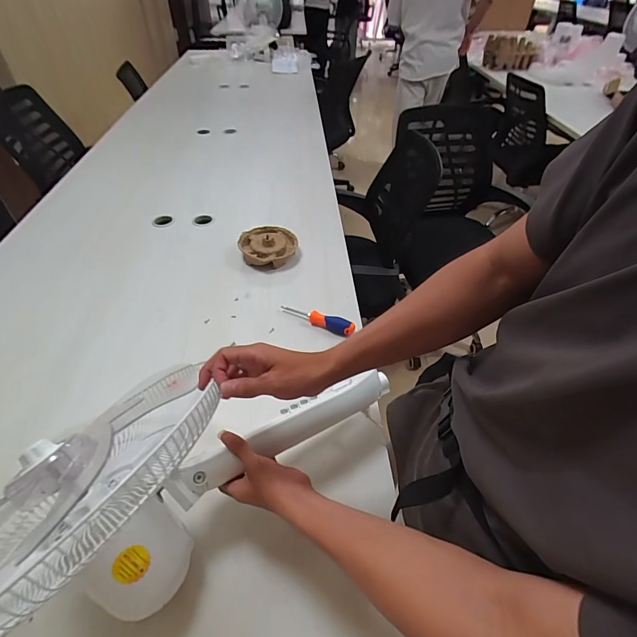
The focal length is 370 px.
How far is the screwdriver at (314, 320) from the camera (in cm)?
87.9
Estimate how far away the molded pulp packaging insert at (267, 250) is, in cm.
106.9
